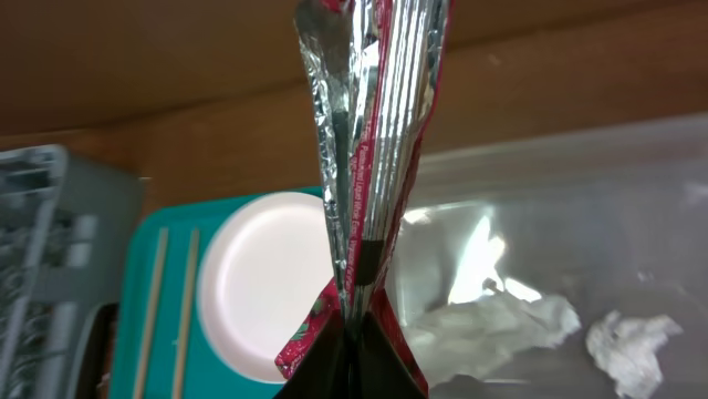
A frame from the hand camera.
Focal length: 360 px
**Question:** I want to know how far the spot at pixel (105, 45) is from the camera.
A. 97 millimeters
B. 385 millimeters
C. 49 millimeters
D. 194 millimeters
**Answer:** B.

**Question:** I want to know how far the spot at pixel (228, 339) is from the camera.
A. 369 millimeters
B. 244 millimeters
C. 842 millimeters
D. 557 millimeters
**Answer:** A.

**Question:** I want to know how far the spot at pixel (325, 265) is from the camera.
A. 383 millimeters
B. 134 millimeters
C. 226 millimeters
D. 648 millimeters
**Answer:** A.

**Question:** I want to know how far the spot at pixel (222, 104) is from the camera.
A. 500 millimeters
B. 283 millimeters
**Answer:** A.

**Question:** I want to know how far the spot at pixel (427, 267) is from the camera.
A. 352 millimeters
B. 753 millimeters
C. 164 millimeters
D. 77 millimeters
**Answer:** A.

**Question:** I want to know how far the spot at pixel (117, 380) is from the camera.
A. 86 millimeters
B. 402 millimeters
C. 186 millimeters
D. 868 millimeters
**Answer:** B.

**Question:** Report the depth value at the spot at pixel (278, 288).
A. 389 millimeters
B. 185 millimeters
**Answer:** A.

